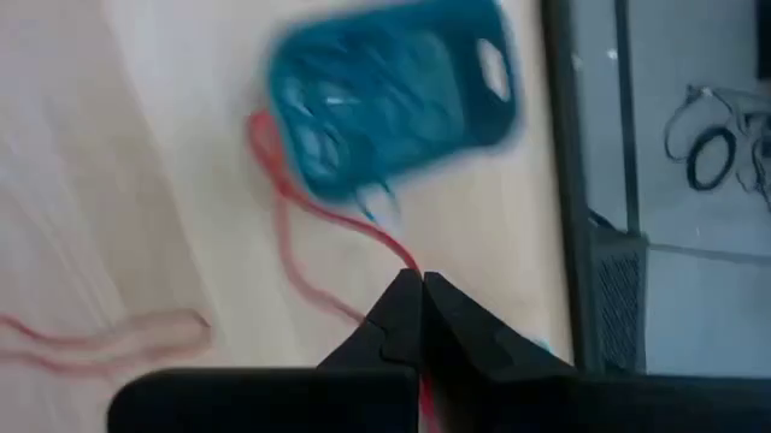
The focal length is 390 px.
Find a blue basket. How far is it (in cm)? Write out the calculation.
Position in the image: (387, 98)
Opposite edges: (278, 123), (511, 65)
Size in the image = sqrt((511 - 278)^2 + (123 - 65)^2) = 240 px
True size ≈ 15.5 cm
Depth = focal length * true size / size in the image = 390 * 15.5 / 240 = 25.2 cm
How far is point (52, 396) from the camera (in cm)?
23.5
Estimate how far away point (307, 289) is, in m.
0.28
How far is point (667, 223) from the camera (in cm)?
169.7
